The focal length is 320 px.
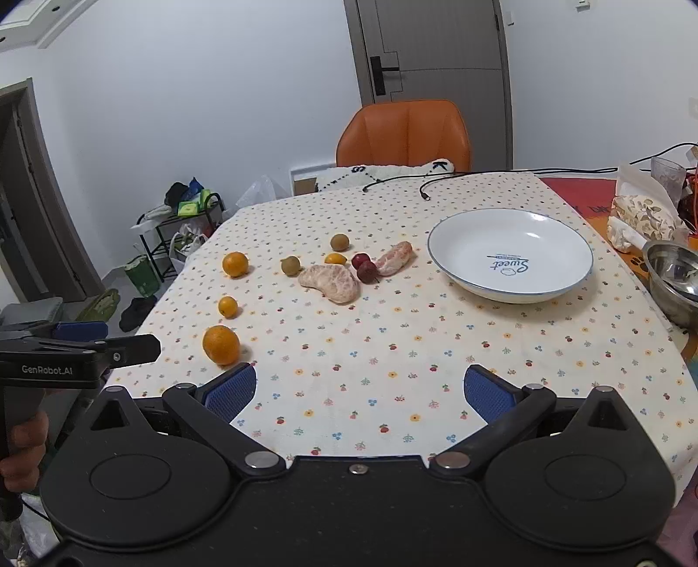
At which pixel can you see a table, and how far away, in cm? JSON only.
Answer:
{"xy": [436, 349], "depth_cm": 29.6}

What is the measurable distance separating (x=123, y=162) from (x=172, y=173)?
46.9 centimetres

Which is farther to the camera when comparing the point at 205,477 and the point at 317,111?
the point at 317,111

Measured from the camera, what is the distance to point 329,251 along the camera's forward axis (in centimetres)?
48.4

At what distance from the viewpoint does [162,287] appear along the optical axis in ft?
6.654

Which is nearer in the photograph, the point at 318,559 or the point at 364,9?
the point at 318,559

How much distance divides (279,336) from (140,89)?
7.389 ft

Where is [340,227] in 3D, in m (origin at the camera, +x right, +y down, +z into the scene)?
(-0.032, -0.104, 0.549)

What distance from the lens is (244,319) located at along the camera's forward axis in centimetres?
38.1

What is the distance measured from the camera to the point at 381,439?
232mm

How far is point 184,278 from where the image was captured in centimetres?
50.0

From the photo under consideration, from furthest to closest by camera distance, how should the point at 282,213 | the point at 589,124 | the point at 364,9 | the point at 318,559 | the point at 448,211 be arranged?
the point at 364,9 > the point at 589,124 > the point at 282,213 > the point at 448,211 > the point at 318,559

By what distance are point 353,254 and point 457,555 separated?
445 mm

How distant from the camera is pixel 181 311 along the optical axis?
0.418 m

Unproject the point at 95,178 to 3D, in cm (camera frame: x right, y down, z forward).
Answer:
(-207.0, -86.9, 182.5)

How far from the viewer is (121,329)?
1.687m

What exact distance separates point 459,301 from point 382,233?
0.651ft

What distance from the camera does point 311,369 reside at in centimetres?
30.2
